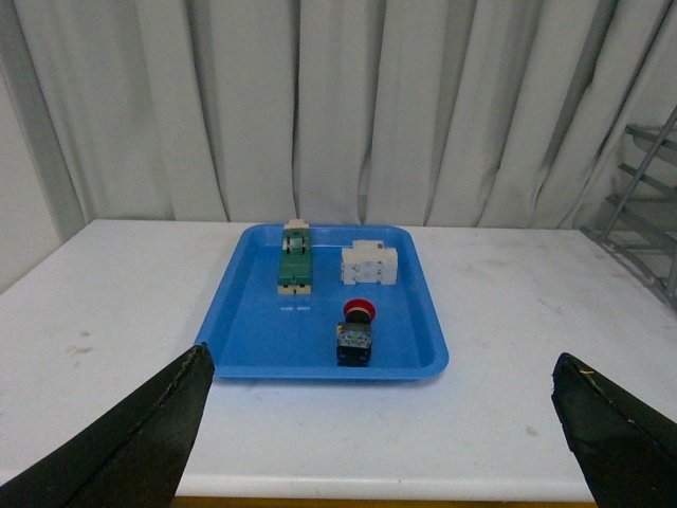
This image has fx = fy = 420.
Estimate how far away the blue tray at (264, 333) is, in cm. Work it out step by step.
Physical span ≈ 25.9 cm
Opposite edges: (212, 300), (431, 304)
Span in the image = √((431 − 212)² + (304 − 300)²) = 219 px
Depth = focal length × physical span ÷ span in the image = 420 × 25.9 ÷ 219 = 49.7 cm
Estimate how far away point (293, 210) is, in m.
0.730
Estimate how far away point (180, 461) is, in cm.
8.6
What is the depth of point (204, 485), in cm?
34.3
